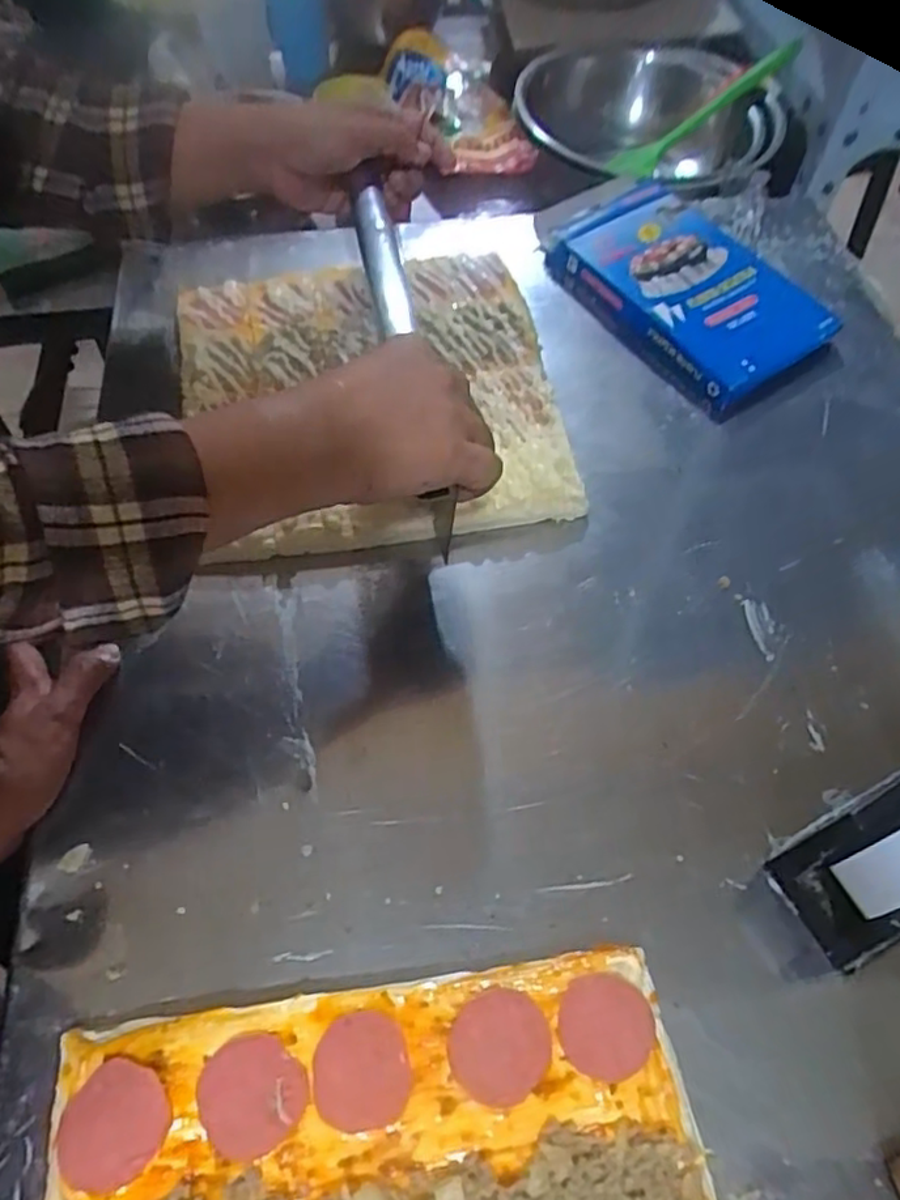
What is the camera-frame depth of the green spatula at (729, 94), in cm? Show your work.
Edges: (611, 172), (801, 45)
True size parallel to the image plane: about 24.0 cm
Apparent size = sqrt((801 - 611)^2 + (172 - 45)^2) = 229 px
Focal length: about 780 px
Distance = focal length * true size / apparent size = 780 * 24.0 / 229 = 81.7 cm
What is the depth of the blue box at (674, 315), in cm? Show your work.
Edges: (587, 214), (779, 379)
True size parallel to the image plane: about 20.4 cm
Apparent size = sqrt((779 - 587)^2 + (379 - 214)^2) = 253 px
Distance = focal length * true size / apparent size = 780 * 20.4 / 253 = 62.9 cm
